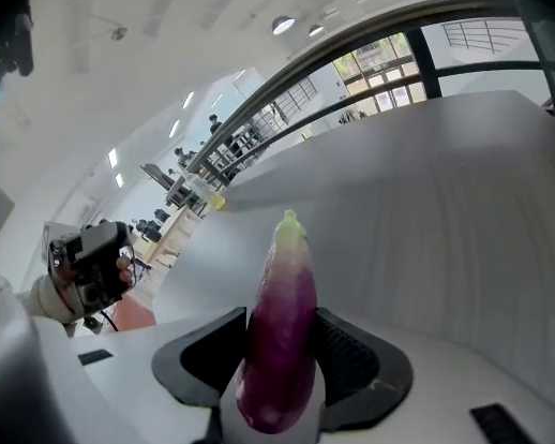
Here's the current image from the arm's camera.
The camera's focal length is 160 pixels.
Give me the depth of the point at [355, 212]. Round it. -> Approximately 23 centimeters.
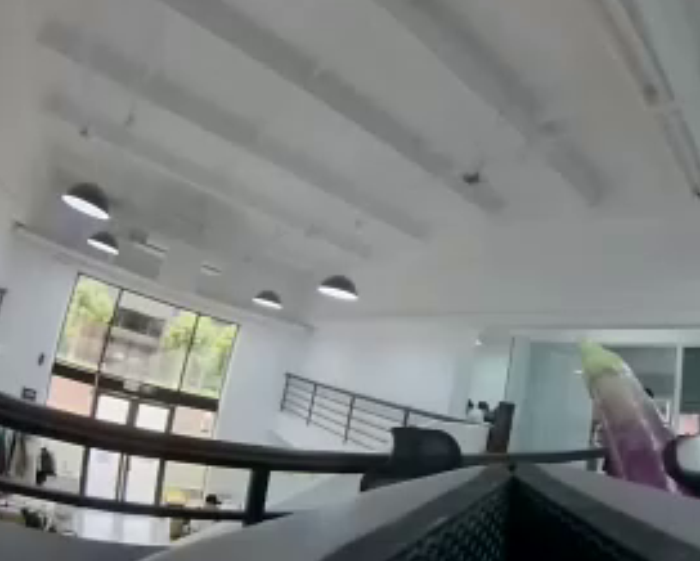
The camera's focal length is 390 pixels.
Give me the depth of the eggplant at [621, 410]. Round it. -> Approximately 19 centimeters.
